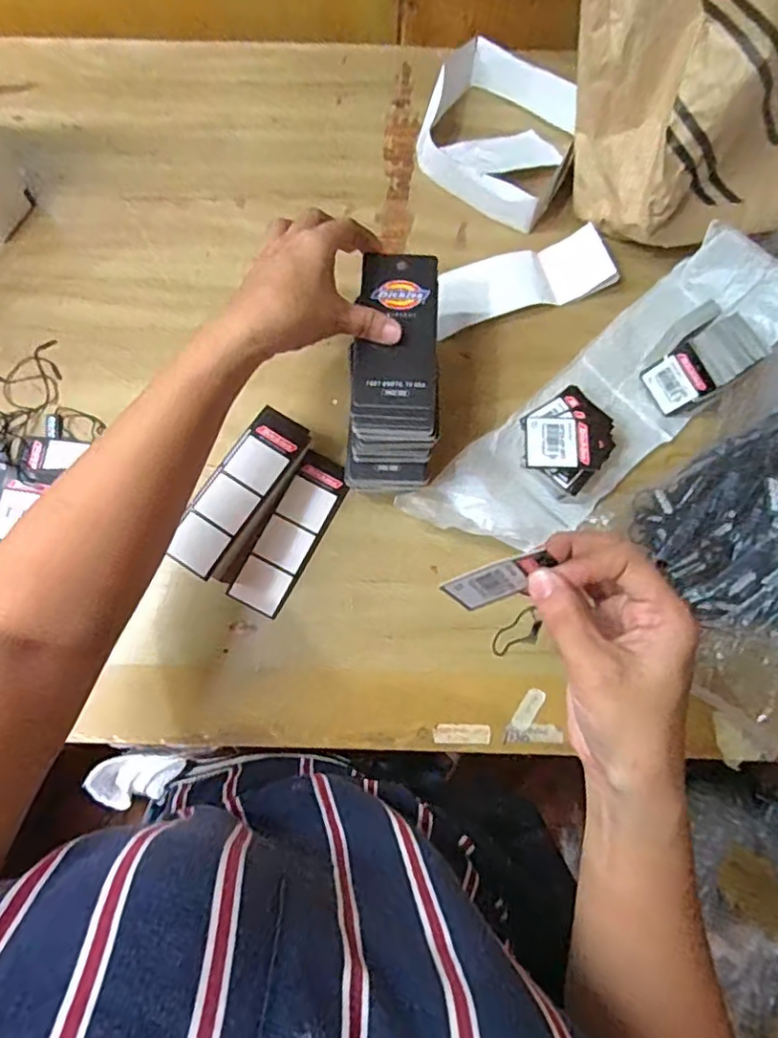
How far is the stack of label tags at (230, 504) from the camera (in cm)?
42.7
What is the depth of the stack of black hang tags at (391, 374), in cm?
39.4
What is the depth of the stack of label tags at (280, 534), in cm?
43.7
